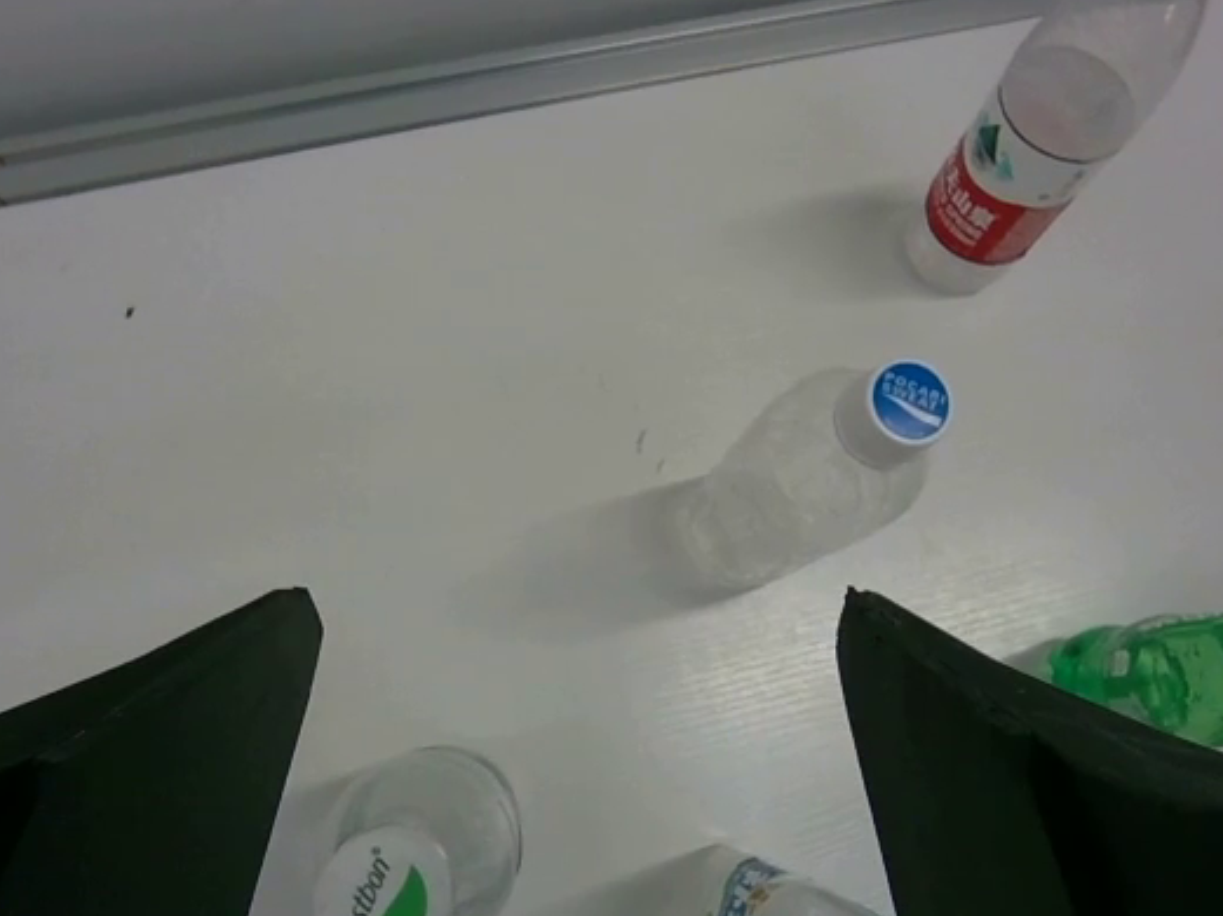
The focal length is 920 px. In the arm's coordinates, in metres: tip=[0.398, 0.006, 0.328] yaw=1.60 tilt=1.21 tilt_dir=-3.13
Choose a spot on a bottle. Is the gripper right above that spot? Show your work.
Bottle: at (1088, 73)
Going straight down, the gripper lands at: (571, 750)
Error right in the picture ≈ 0.212 m
Error up in the picture ≈ 0.255 m
Picture right, in the arm's axes = (cos(yaw), sin(yaw)) = (cos(1.60), sin(1.60)) = (-0.029, 1.000)
Picture up, in the arm's axes = (-sin(yaw), cos(yaw)) = (-1.000, -0.029)
Move = error right * picture right + error up * picture up = 0.212 * (-0.029, 1.000) + 0.255 * (-1.000, -0.029) = (-0.261, 0.205) m
Goal = tip + move = (0.398, 0.006) + (-0.261, 0.205) = (0.137, 0.211) m
Distance to move = sqrt((-0.261)^2 + 0.205^2) = 0.332 m
Lined up (within 0.02 m)? 0.332 >= 0.02, so no
